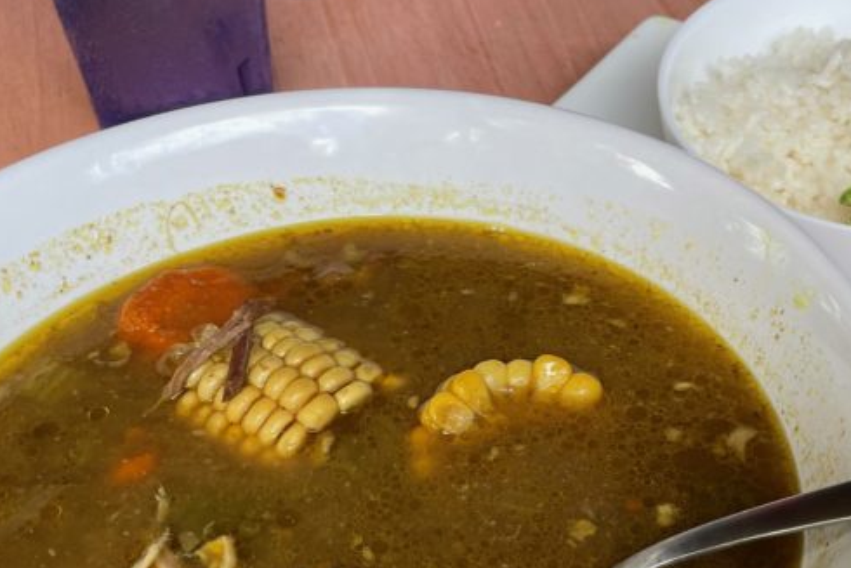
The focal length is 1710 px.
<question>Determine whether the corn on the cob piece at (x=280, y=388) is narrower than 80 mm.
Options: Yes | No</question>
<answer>Yes</answer>
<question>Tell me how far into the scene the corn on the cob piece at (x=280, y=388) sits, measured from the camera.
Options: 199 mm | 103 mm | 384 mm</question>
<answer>384 mm</answer>
